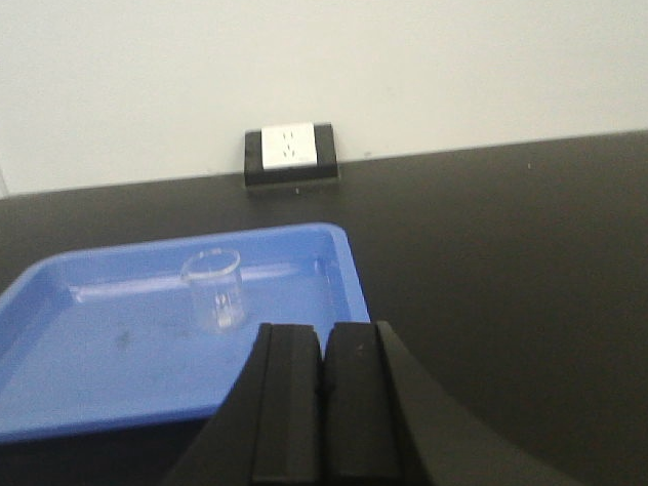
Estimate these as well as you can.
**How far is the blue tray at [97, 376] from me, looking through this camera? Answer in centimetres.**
Approximately 40.8 cm

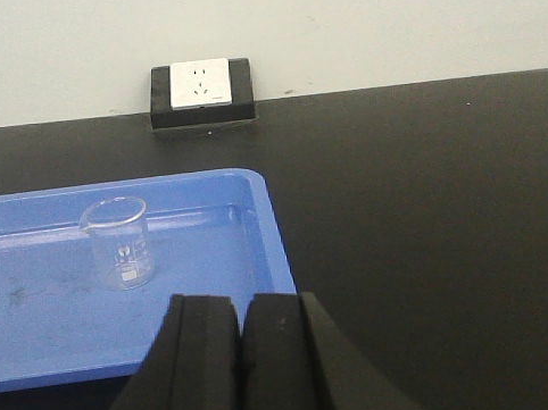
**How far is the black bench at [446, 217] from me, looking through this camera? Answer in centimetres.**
Approximately 50.5 cm

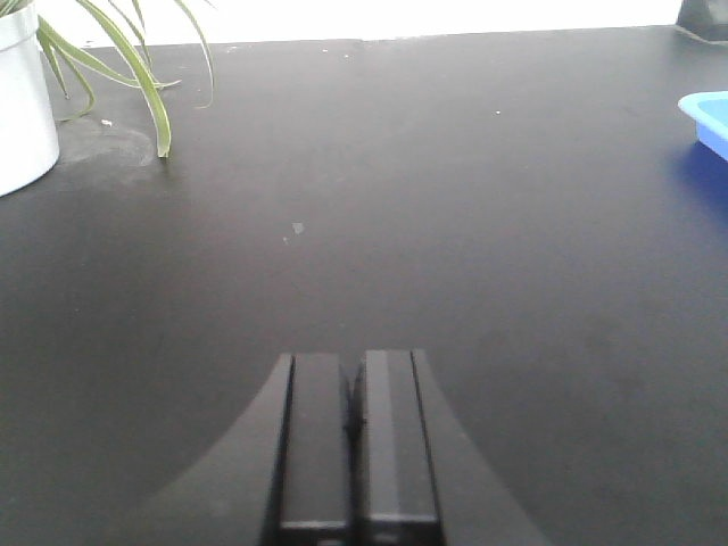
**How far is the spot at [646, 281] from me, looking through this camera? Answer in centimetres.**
Approximately 34.8 cm

